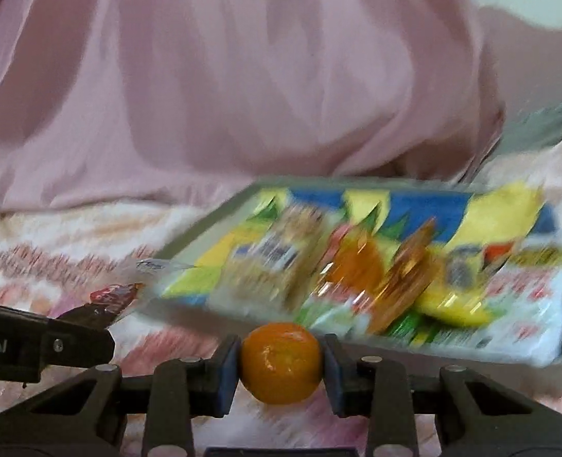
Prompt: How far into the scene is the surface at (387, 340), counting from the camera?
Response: Approximately 21.3 centimetres

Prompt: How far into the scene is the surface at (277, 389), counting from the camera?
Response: Approximately 11.7 centimetres

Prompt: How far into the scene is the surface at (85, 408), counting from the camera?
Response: Approximately 6.4 centimetres

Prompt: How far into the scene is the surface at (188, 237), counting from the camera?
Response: Approximately 39.7 centimetres

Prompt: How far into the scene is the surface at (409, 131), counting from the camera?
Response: Approximately 53.7 centimetres

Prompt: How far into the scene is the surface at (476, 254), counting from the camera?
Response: Approximately 31.2 centimetres

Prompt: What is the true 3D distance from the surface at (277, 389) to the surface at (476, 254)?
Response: Approximately 26.5 centimetres

